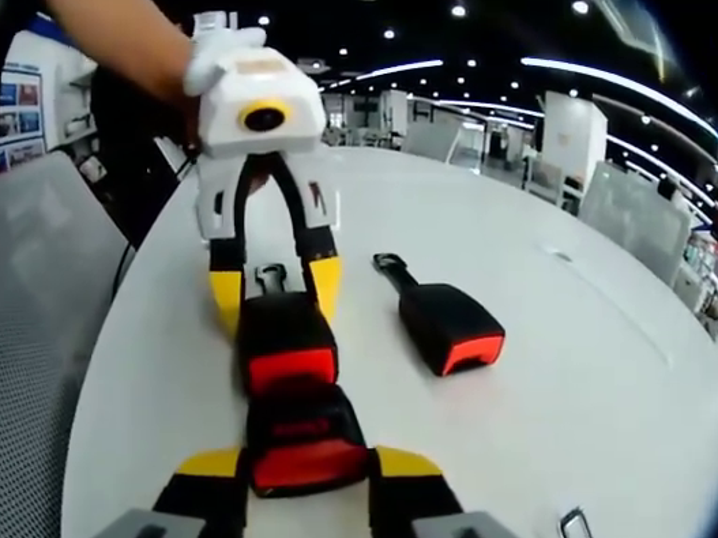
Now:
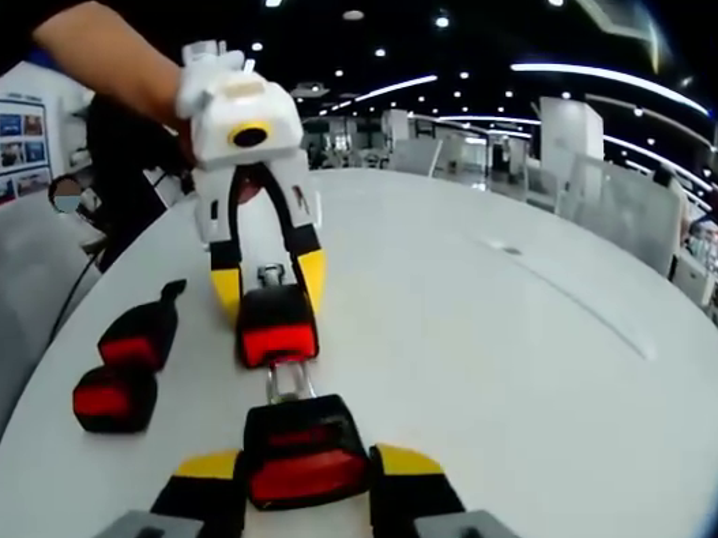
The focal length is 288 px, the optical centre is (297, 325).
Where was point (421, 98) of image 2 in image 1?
[423, 81]
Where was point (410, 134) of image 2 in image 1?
[408, 115]
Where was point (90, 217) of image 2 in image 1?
[91, 187]
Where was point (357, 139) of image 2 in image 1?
[354, 117]
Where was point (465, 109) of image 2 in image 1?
[466, 95]
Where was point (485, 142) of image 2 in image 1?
[483, 128]
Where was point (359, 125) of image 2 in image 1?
[356, 104]
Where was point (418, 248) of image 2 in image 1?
[489, 244]
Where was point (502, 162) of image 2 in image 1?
[499, 149]
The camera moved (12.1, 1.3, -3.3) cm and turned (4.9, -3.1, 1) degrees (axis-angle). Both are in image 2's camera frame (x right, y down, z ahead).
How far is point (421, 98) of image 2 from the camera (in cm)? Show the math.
Match in image 1: (423, 81)
Lens distortion: too large to triangulate
Estimated depth: about 430.7 cm
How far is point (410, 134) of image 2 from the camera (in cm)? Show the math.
Match in image 1: (408, 115)
Lens distortion: too large to triangulate
Estimated depth: about 479.9 cm
